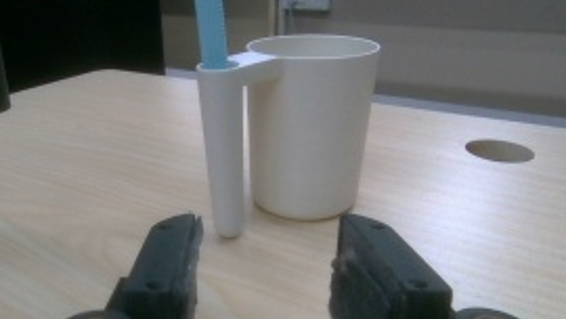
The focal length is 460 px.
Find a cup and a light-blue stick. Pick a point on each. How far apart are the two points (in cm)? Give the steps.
Cup: pixel (305, 74), depth ~ 23.2 cm
Light-blue stick: pixel (208, 15), depth ~ 20.7 cm
Difference across the image ~ 5.2 cm
Depth difference = 23.2 - 20.7 = 2.5 cm
Straight-line distance = sqrt(difference across the image**2 + depth difference**2) = sqrt(5.2**2 + 2.5**2) = 5.8 cm
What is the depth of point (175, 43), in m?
1.851
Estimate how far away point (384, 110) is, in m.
0.467
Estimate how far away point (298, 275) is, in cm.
23.8
